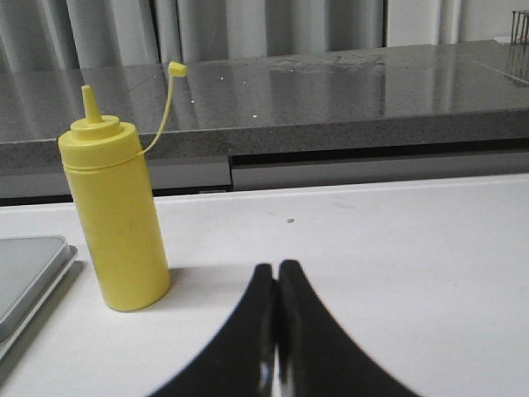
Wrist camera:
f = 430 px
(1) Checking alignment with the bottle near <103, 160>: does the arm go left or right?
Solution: left
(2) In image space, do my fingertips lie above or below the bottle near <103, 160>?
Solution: below
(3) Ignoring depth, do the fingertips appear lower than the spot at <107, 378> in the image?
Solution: no
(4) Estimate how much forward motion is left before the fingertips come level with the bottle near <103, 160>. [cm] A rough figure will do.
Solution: 22 cm
